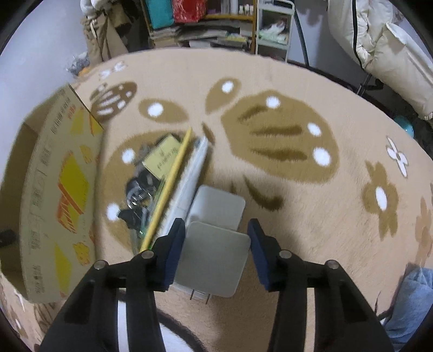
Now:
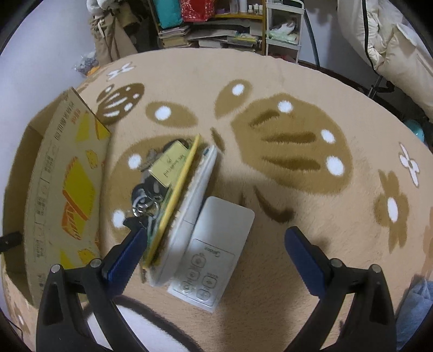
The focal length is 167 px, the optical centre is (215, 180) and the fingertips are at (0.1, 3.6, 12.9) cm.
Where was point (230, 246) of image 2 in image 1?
[222, 232]
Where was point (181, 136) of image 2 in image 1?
[173, 131]
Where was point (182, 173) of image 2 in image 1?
[175, 163]
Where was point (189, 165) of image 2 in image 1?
[181, 155]
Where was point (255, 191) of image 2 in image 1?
[245, 180]
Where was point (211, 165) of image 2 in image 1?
[203, 156]
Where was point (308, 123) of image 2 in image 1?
[295, 117]
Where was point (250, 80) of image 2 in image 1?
[239, 77]
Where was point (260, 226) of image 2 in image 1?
[251, 213]
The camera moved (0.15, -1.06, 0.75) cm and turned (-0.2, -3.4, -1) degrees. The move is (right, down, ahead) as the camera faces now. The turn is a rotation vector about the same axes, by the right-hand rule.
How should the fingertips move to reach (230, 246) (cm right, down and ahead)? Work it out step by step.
Match in image 1: (222, 232)
Lens distortion: too large to triangulate
Depth ≈ 13.8 cm
Right of the camera ≈ 1.3 cm
Down from the camera ≈ 5.8 cm
Offset = (right, down, depth) - fingertips = (1.3, 5.8, 13.8) - (0.1, 3.6, 12.9) = (1.2, 2.2, 0.9) cm
Would the fingertips close on that exact spot? no
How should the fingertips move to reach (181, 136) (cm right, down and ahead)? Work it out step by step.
Match in image 1: (173, 131)
Lens distortion: small
Without the rotation = (173, 131) rotated by (0.2, 3.4, 1) degrees = (184, 130)
Disparity in y = 130 - 136 = -6 px, too small to triangulate
Depth ≈ 20.4 cm
Right of the camera ≈ -4.4 cm
Down from the camera ≈ -5.5 cm
Offset = (right, down, depth) - fingertips = (-4.4, -5.5, 20.4) - (0.1, 3.6, 12.9) = (-4.5, -9.1, 7.5) cm
Would the fingertips close on that exact spot? no
